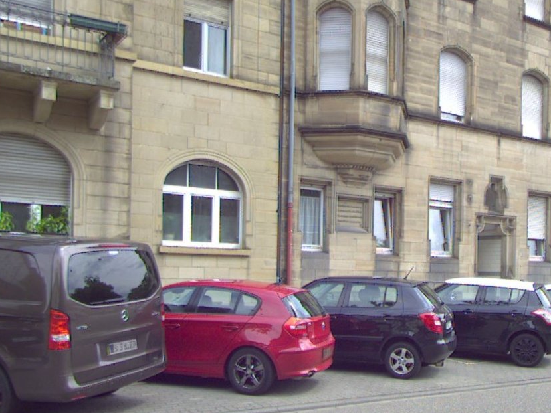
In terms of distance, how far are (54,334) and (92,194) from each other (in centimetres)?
707

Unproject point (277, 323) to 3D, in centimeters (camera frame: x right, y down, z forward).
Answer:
(3, 145, 839)

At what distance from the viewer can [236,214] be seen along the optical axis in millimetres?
15469

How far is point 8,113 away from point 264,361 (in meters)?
7.22

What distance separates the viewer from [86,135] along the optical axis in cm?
1323

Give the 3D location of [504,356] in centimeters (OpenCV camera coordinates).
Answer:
(425, 267, 1169)

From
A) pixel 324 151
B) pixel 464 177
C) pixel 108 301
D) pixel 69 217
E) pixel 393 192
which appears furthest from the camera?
pixel 464 177

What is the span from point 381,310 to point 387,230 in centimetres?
805

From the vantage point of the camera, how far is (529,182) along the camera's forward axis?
20.5 meters

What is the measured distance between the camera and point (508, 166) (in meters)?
20.0

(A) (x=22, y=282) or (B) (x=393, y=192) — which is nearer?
(A) (x=22, y=282)

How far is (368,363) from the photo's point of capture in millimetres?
10354

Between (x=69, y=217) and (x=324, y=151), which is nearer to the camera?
(x=69, y=217)

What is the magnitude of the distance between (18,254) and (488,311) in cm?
838

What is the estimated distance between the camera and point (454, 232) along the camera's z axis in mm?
18865

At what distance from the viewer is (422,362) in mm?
10690

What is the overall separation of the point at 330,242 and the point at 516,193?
7.19m

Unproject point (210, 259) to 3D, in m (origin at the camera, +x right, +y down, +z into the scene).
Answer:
(-1.46, 1.15, 14.81)

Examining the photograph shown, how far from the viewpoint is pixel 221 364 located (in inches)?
335

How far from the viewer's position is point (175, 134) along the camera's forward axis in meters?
14.6

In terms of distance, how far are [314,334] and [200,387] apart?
5.50 ft

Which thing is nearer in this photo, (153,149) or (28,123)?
(28,123)

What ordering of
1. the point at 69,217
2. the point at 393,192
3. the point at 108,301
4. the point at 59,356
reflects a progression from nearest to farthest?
the point at 59,356 < the point at 108,301 < the point at 69,217 < the point at 393,192
